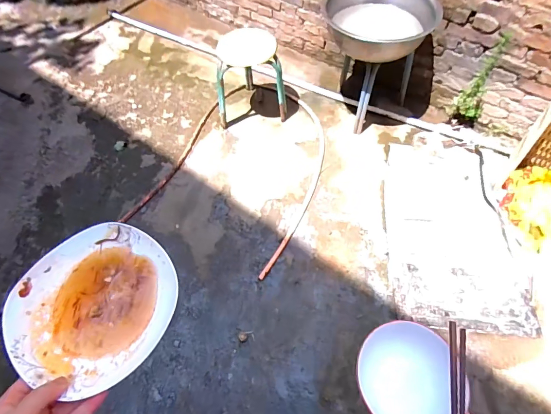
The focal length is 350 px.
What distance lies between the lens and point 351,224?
1.543m

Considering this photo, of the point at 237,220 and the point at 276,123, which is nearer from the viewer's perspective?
the point at 237,220

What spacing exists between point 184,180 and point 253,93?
66.3cm

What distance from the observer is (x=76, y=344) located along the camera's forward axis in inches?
14.69

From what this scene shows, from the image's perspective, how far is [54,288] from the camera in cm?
40.0

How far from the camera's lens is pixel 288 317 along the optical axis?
134.6 centimetres

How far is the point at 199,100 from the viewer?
6.521 feet

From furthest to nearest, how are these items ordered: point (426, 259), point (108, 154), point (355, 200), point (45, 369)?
1. point (108, 154)
2. point (355, 200)
3. point (426, 259)
4. point (45, 369)

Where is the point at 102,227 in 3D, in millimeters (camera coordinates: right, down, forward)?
(-210, 25, 420)

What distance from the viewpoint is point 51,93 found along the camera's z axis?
202.3cm

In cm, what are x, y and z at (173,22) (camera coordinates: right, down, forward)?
(-69.1, -124.4, 234.7)

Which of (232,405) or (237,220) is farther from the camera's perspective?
(237,220)

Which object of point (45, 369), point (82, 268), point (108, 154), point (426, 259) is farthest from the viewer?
point (108, 154)

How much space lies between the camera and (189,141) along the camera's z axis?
6.018ft

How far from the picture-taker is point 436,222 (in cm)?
151.4

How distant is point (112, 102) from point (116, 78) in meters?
0.193

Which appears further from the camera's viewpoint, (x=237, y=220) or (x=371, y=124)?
(x=371, y=124)

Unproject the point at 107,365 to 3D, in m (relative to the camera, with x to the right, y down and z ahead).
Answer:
(-0.174, 0.163, 0.357)

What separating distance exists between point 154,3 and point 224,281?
2.091m

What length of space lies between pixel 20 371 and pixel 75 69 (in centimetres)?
226.6

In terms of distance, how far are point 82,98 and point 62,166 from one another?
1.623ft

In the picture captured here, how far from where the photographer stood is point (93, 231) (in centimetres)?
41.8

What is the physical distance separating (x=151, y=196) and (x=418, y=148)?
1317mm
